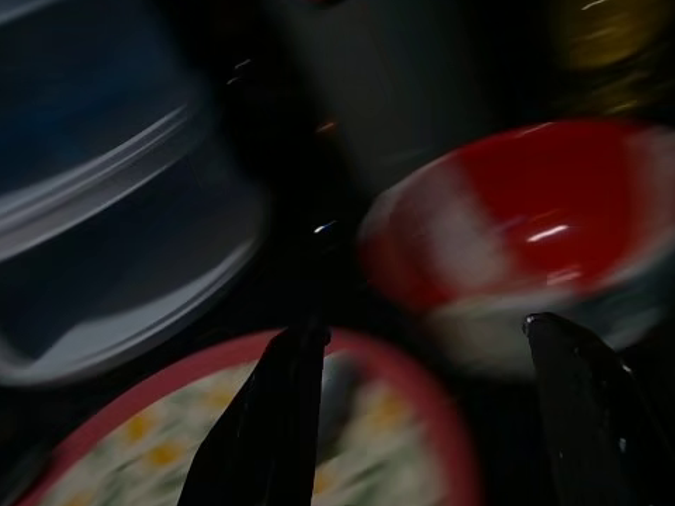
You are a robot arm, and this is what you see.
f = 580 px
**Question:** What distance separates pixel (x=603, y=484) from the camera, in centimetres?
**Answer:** Pixel (x=603, y=484) sits about 7.2 cm away.

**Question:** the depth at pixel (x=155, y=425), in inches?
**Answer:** About 11.2 in from the camera.

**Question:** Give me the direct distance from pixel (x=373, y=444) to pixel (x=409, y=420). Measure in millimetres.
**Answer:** About 17 mm.

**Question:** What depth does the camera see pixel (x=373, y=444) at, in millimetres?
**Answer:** The camera is 225 mm from pixel (x=373, y=444).

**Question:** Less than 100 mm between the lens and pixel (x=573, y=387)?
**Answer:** Yes.

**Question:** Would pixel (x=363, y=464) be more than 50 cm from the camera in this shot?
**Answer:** No.

